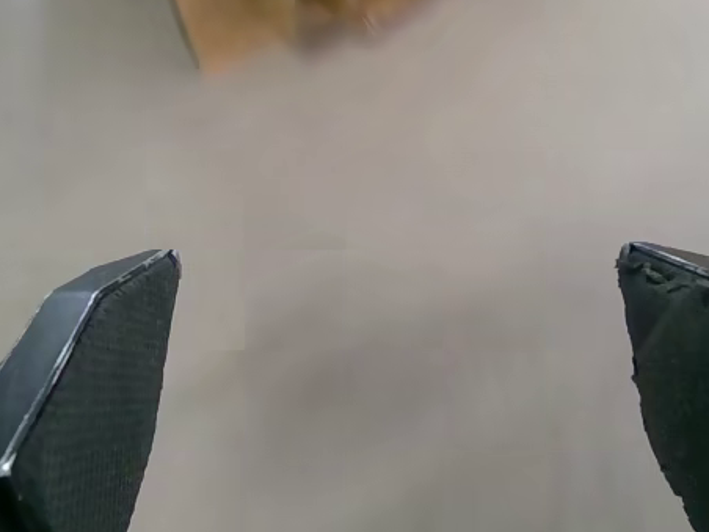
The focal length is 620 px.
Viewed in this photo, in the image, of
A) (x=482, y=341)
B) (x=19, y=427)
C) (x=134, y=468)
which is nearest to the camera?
(x=19, y=427)

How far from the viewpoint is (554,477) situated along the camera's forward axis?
99mm

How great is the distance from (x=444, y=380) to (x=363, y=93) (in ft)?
0.32

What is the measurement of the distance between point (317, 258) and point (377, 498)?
61 mm

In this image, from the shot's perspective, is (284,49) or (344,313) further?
(284,49)

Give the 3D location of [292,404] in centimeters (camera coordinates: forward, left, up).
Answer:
(12.3, 1.2, -2.7)

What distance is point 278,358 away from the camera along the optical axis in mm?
131

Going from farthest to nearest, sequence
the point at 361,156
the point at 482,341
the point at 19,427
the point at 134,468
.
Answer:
the point at 361,156
the point at 482,341
the point at 134,468
the point at 19,427

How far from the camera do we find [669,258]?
0.09 m

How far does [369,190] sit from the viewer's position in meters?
0.17

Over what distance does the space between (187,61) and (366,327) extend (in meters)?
0.12

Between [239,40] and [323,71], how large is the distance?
1.15 inches

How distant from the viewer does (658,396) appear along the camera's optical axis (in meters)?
0.09

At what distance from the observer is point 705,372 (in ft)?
0.25

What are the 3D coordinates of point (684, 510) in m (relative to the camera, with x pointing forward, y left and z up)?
(0.084, -0.043, -0.032)

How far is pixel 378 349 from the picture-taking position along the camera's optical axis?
13.4 centimetres

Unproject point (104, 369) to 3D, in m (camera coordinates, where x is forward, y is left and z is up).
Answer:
(0.072, 0.029, -0.012)

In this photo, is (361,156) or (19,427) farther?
(361,156)

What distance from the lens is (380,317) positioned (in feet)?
0.46

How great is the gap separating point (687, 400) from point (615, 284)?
5.2 centimetres

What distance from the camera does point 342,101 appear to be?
0.602ft

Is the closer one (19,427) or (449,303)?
(19,427)

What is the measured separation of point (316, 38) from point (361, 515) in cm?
15.0
